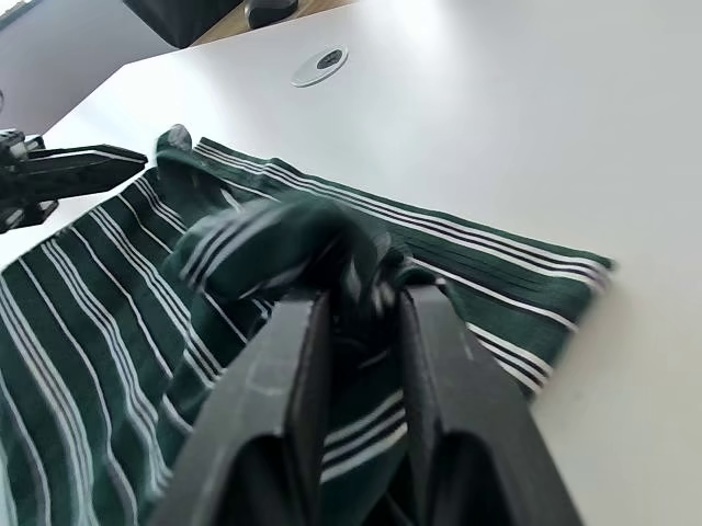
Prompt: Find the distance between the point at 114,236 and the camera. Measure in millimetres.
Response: 256

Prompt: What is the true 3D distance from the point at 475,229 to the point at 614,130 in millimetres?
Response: 77

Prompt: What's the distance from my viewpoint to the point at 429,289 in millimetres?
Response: 83

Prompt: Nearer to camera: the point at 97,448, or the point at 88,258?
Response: point at 97,448

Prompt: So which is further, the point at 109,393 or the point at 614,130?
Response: point at 109,393

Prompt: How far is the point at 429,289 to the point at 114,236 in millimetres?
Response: 269

